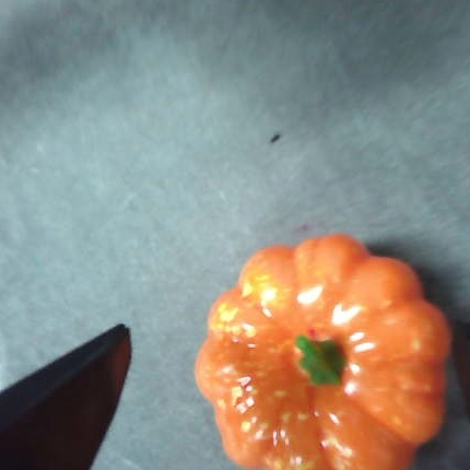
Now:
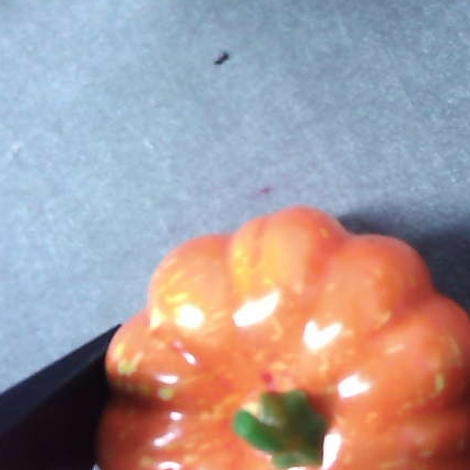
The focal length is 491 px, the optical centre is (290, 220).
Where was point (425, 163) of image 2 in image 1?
[417, 210]
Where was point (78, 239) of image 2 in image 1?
[172, 261]
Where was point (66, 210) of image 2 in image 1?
[164, 241]
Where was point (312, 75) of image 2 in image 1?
[337, 149]
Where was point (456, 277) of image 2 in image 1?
[439, 290]
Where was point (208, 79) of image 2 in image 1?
[265, 151]
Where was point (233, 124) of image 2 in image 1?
[282, 182]
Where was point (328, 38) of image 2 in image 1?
[349, 124]
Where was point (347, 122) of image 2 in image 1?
[362, 181]
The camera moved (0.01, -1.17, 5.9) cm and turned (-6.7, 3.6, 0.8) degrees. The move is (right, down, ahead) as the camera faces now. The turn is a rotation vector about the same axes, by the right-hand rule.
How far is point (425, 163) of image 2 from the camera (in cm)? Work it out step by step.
In image 1: (417, 210)
Lens distortion: small
Corrected for the turn = (417, 210) rotated by (6.7, -3.6, -0.8) degrees = (385, 151)
Disparity in x = 385 - 425 = -40 px
Pixels from centre = 385 - 290 = 95 px
Depth = (focal length * move right - pixels from centre * move ahead) / disparity = (491 * 0.01 - 95 * 5.9) / (-40) = (4.91 - 560.5) / (-40) = -555.59 / (-40) = 13.9 cm
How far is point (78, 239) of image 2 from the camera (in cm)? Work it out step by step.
In image 1: (172, 261)
Lens distortion: small
Corrected for the turn = (172, 261) rotated by (6.7, -3.6, -0.8) degrees = (139, 206)
Disparity in x = 139 - 78 = 61 px
Pixels from centre = 139 - 290 = -151 px
Depth = (focal length * move right - pixels from centre * move ahead) / disparity = (491 * 0.01 - (-151) * 5.9) / 61 = (4.91 - (-890.9)) / 61 = 895.81 / 61 = 14.7 cm
